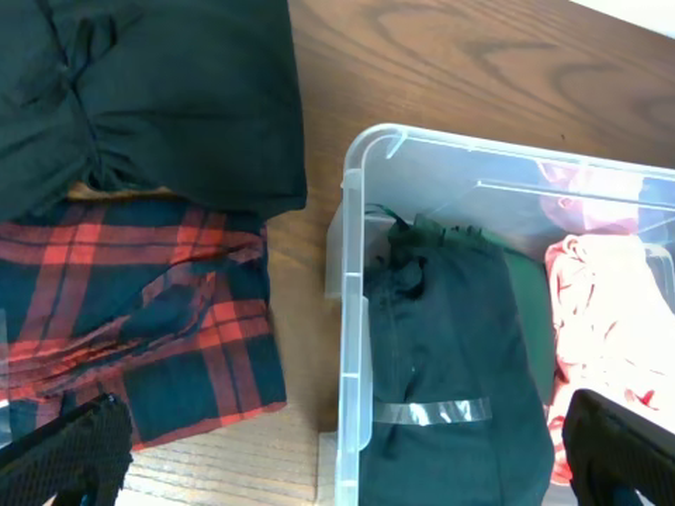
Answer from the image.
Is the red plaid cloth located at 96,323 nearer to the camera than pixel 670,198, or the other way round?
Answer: the red plaid cloth located at 96,323
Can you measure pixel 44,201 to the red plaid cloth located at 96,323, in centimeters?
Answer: roughly 8.6 centimeters
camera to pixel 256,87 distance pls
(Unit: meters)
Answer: roughly 0.333 meters
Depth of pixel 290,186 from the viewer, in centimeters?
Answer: roughly 34.2 centimeters
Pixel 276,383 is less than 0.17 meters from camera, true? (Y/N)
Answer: N
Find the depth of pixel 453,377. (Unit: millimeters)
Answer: roughly 277 millimeters
